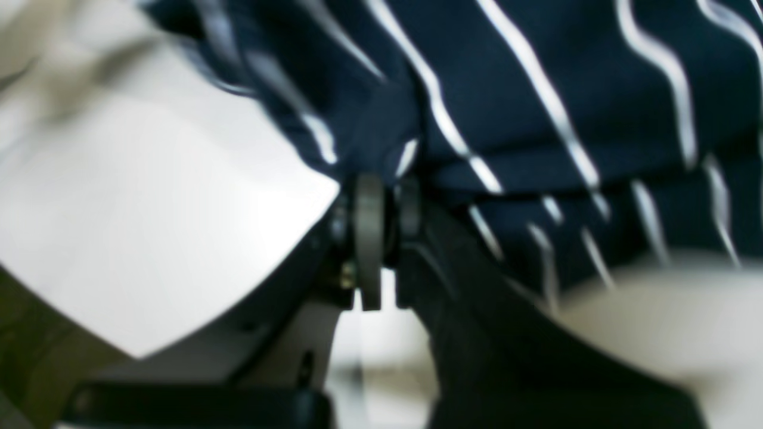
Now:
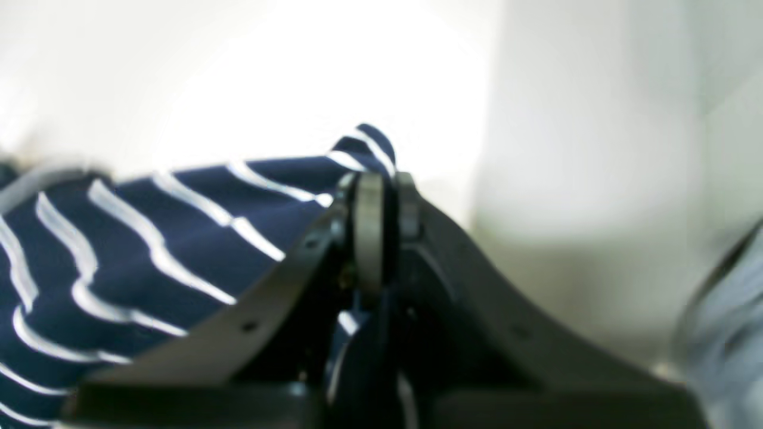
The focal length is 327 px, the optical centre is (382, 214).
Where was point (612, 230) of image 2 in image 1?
out of view
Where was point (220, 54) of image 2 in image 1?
out of view
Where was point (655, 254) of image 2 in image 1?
out of view
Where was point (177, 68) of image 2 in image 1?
out of view
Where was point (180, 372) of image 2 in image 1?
on the gripper
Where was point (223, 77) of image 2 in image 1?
out of view
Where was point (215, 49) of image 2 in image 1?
out of view
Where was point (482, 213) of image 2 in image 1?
out of view
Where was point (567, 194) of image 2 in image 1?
out of view
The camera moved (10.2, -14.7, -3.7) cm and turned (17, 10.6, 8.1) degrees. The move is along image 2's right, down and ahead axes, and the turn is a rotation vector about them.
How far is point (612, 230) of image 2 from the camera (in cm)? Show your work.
Same point in image 1: out of view, so can't triangulate
Depth ≈ 24.4 cm
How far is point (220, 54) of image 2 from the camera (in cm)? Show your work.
Same point in image 1: out of view, so can't triangulate
Depth ≈ 26.9 cm
